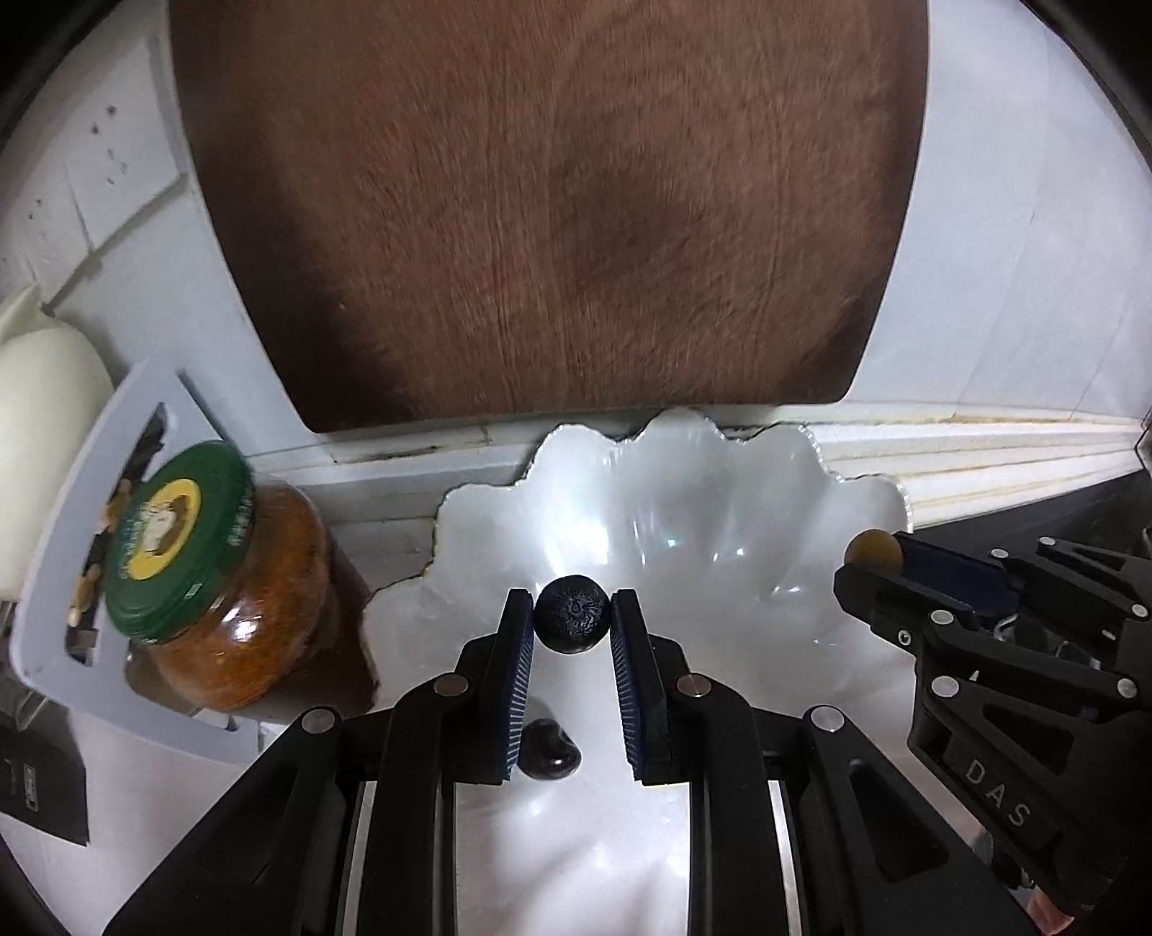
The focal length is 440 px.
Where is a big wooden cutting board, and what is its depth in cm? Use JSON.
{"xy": [548, 217], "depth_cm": 12.5}
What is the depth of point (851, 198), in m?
0.110
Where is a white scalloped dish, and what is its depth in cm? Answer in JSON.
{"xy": [721, 497], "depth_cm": 23.2}
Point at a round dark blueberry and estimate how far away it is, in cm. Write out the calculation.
Pixel: (573, 623)
Endpoints: (572, 575), (572, 654)
Span in the image = 654 - 575 = 79 px
True span ≈ 2.2 cm
Depth = focal length * true span / span in the image = 440 * 2.2 / 79 = 12.3 cm
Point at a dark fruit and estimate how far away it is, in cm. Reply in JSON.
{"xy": [549, 749], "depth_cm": 16.5}
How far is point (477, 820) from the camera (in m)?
0.149
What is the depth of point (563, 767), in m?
0.164
